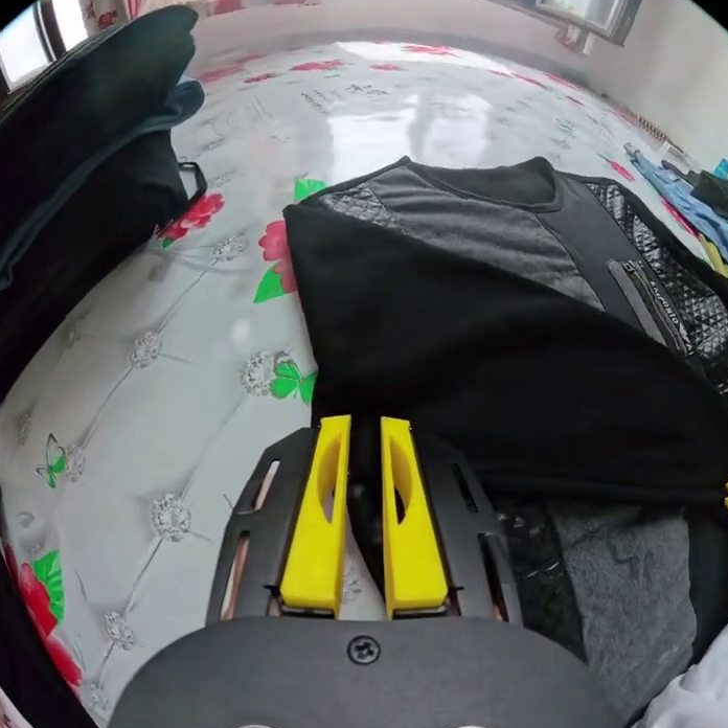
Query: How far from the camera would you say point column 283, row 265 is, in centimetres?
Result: Around 24.3 centimetres
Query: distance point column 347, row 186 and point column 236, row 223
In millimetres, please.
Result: Around 114 millimetres
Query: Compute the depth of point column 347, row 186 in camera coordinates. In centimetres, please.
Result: Around 27.2 centimetres
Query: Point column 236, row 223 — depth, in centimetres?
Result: Around 27.0 centimetres
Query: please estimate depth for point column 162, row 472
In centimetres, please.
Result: Around 17.1 centimetres
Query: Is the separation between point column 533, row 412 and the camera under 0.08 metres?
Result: No
